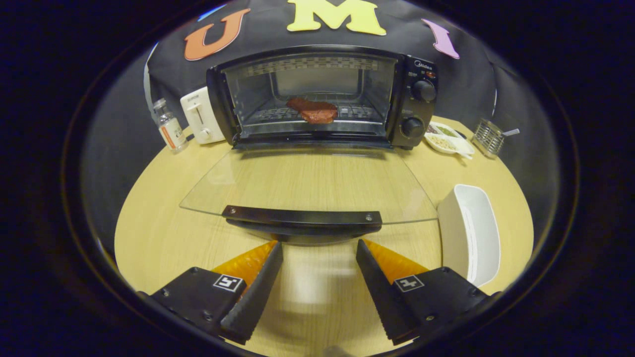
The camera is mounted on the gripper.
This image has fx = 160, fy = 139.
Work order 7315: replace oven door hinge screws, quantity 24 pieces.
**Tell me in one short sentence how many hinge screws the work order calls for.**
The work order calls for 24 pieces.

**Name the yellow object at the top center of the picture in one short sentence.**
It is a yellow letter M.

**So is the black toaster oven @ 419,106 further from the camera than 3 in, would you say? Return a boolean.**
True

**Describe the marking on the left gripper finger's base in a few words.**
A black-and-white square marker

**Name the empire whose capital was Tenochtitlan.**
The Aztec Empire

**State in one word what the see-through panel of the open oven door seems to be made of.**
Glass

